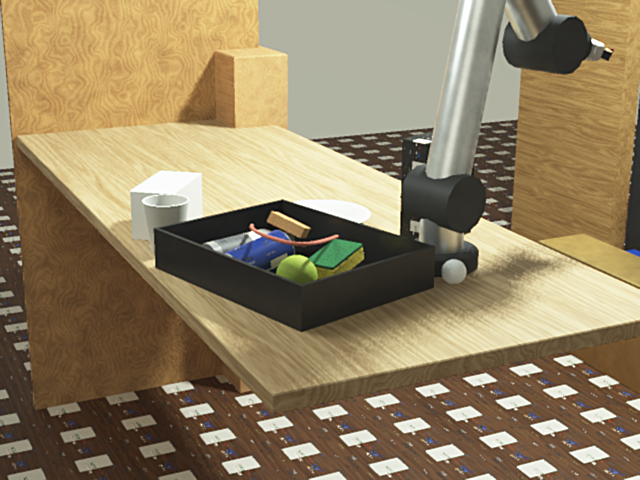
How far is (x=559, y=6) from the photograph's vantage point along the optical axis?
14.724ft

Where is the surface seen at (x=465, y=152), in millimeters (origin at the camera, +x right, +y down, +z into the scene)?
(253, -152, 1842)

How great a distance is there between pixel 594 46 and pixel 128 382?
1.932 meters

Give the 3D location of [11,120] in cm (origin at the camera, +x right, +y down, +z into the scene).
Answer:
(-86.2, -33.4, 296.3)

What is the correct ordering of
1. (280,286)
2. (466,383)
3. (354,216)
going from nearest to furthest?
(280,286) < (354,216) < (466,383)

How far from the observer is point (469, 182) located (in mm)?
1840

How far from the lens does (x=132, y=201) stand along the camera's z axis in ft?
6.702

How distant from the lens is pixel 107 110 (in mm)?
3074

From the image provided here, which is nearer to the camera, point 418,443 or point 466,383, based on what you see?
point 418,443

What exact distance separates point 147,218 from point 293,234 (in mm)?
277

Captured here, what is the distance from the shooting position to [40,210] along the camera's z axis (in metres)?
3.069

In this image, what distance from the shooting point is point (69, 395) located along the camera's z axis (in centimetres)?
326.8

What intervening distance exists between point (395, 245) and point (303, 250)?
21.7 centimetres

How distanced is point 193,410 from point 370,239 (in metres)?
1.511

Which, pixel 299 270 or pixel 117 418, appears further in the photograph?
pixel 117 418

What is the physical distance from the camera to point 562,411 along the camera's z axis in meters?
3.243

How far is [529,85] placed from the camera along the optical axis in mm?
4744
